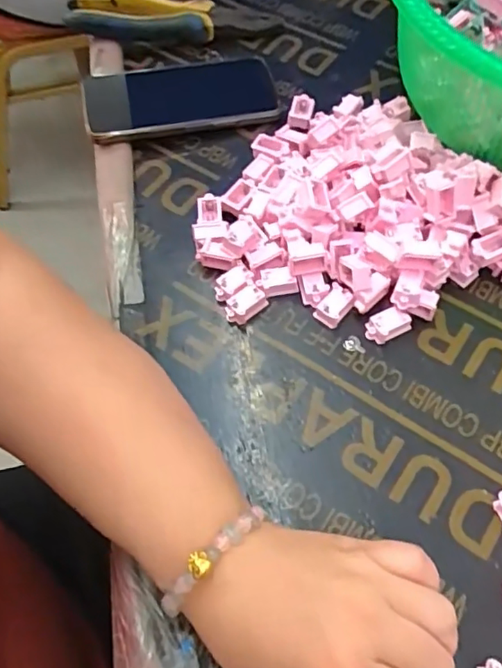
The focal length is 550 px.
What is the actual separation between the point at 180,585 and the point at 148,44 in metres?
0.47

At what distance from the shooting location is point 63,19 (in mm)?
970

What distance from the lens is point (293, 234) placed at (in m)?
0.39

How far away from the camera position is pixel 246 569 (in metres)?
0.26

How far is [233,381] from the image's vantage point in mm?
363

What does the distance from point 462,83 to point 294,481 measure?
0.932 feet

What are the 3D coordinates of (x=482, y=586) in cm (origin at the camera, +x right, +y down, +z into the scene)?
(12.7, 13.9, 29.8)

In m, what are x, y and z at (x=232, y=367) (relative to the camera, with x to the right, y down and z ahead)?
(-0.012, 0.023, 0.367)

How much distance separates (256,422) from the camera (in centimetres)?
34.9

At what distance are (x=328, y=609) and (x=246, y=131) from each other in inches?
14.79

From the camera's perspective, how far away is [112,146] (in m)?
0.45

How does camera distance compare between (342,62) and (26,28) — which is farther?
(26,28)

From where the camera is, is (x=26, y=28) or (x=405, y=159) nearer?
(x=405, y=159)

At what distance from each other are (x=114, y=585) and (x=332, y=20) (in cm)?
52.4

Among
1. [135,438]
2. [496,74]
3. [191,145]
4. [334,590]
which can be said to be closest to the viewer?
[334,590]

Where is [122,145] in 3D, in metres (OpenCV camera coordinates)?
(-0.105, -0.154, 0.453)

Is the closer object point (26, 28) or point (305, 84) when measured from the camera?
point (305, 84)

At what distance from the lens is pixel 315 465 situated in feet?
1.10

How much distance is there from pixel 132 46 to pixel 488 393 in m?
0.43

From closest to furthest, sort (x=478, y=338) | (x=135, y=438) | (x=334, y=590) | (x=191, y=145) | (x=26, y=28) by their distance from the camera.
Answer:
(x=334, y=590) < (x=135, y=438) < (x=478, y=338) < (x=191, y=145) < (x=26, y=28)

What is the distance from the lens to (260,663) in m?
0.24

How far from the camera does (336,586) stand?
251mm

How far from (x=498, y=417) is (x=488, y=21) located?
26.9cm
